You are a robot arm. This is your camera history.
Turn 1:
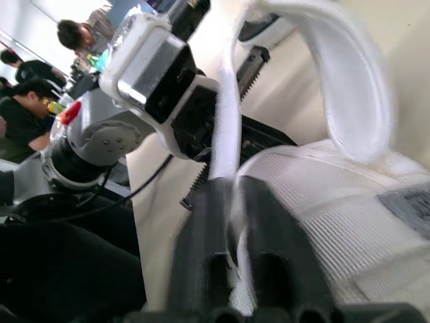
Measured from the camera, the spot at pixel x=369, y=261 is 8.1 cm away.
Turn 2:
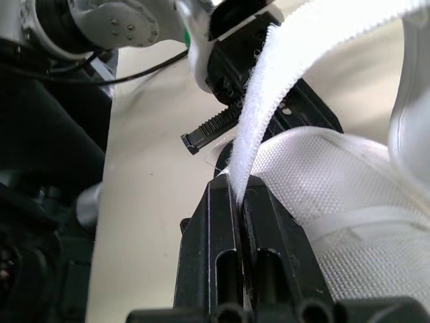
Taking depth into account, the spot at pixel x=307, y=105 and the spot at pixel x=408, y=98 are 4.3 cm apart.
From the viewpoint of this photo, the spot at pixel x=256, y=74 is 7.6 cm away.
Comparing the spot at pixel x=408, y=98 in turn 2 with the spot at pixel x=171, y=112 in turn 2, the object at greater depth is the spot at pixel x=171, y=112 in turn 2.
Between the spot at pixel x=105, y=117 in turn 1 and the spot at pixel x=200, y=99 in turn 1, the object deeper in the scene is the spot at pixel x=105, y=117 in turn 1.
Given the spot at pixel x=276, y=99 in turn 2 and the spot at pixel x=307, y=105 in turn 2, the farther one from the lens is the spot at pixel x=307, y=105 in turn 2.
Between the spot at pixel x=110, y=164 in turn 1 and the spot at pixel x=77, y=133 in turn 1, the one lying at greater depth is the spot at pixel x=110, y=164 in turn 1.
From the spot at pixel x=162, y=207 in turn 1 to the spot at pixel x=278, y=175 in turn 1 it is 22.1 cm.
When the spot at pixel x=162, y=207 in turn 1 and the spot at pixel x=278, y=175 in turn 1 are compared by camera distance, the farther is the spot at pixel x=162, y=207 in turn 1.
